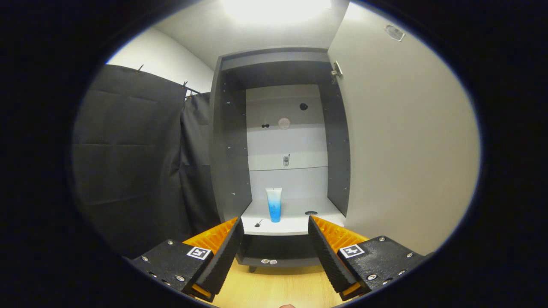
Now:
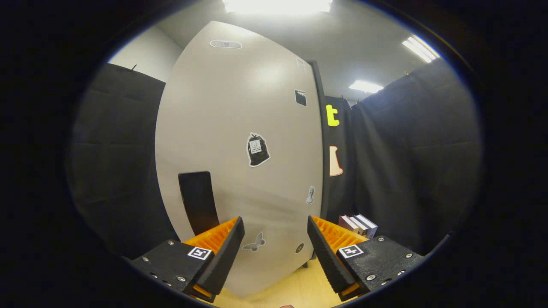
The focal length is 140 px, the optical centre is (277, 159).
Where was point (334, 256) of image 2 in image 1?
on the gripper
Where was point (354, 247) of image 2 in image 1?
on the gripper
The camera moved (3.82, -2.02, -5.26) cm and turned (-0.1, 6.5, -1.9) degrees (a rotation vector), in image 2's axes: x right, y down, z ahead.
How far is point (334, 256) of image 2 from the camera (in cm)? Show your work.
In image 1: it moves with the camera, so can't triangulate
Depth ≈ 6.6 cm
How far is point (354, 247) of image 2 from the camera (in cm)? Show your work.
In image 1: it moves with the camera, so can't triangulate
Depth ≈ 6.5 cm
